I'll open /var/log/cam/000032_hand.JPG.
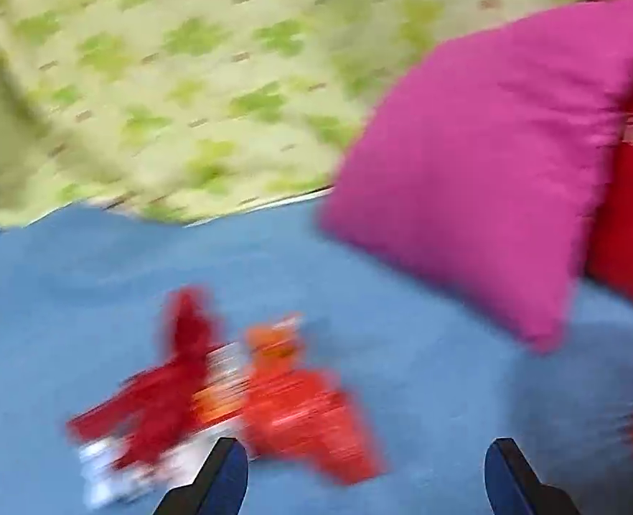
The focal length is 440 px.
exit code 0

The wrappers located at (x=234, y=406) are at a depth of 24.8 cm.
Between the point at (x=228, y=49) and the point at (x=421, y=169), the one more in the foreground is the point at (x=421, y=169).
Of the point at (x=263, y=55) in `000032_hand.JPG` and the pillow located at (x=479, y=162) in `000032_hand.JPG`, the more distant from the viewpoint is the point at (x=263, y=55) in `000032_hand.JPG`.
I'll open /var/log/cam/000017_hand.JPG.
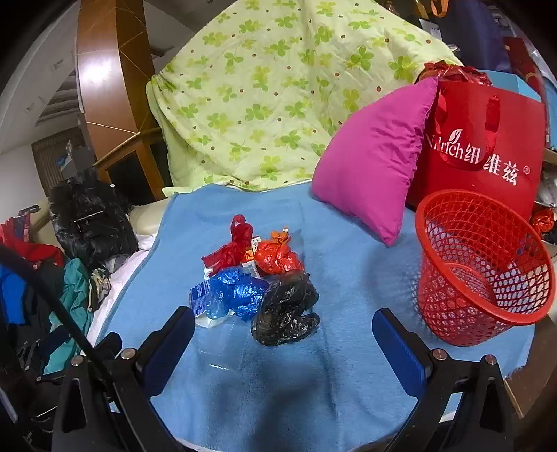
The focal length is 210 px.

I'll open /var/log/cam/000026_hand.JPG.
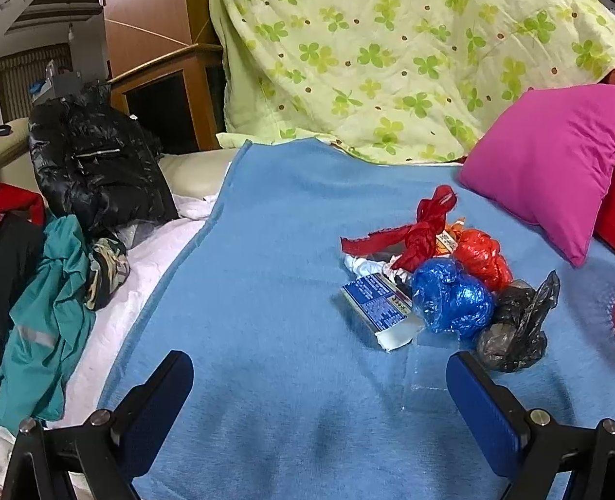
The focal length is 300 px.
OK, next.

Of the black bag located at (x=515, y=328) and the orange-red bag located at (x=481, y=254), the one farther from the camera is the orange-red bag.
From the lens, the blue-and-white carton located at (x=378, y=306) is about 29.4 cm away.
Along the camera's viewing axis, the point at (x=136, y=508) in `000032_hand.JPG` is 25.4 cm out.
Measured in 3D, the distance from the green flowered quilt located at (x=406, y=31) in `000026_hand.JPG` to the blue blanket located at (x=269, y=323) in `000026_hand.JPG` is 104.9 cm.
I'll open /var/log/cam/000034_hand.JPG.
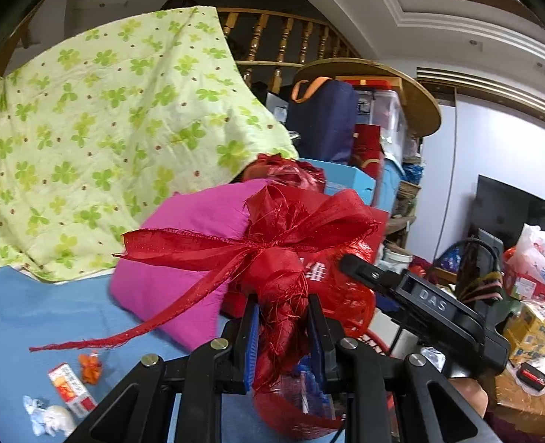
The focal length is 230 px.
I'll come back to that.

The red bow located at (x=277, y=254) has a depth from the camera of 11.6 cm.
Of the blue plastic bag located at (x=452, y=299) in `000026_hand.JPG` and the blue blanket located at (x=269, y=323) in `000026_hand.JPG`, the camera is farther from the blue blanket.
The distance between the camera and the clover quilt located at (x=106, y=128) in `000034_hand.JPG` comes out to 72.5 cm.
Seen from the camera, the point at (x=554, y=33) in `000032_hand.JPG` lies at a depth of 34.2 cm.
